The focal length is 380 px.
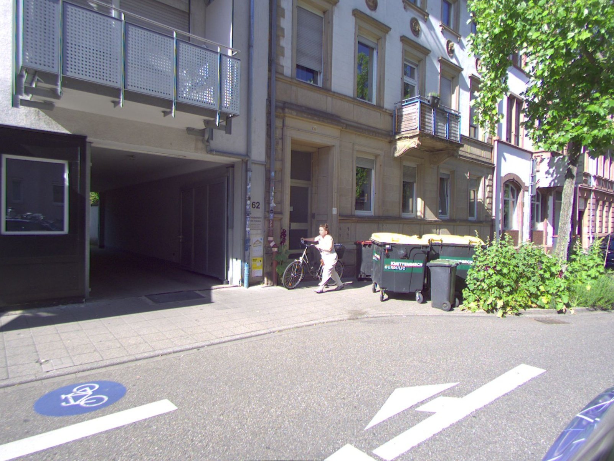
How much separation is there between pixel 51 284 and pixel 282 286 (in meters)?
4.57

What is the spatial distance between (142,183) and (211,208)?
6.05 meters

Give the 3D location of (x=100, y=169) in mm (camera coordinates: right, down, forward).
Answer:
(-7151, -2017, 12723)

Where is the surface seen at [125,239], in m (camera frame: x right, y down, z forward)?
(-7.66, 0.36, 15.64)

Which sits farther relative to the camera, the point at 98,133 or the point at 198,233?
the point at 198,233

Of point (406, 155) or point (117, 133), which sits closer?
point (117, 133)

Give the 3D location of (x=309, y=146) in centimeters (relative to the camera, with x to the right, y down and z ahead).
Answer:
(6, -223, 1055)

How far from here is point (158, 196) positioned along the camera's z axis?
1281cm

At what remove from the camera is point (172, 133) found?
7386mm

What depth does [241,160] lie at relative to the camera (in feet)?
28.2

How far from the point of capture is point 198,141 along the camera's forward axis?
7760 mm

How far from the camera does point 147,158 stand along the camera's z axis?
33.3ft

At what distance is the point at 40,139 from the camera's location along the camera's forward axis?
5.91m

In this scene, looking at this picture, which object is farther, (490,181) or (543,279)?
(490,181)

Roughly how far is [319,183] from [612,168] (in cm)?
2925

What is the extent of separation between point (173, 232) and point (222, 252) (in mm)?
3698

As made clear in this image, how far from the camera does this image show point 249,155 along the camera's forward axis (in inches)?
333

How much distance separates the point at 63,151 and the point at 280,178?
458 cm

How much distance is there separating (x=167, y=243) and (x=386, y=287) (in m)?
7.56

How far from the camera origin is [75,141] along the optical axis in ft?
20.4

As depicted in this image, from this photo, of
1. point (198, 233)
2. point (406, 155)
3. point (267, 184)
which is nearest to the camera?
point (267, 184)

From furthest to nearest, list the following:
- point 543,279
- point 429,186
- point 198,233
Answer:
point 429,186 → point 198,233 → point 543,279

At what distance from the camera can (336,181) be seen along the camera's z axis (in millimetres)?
10357
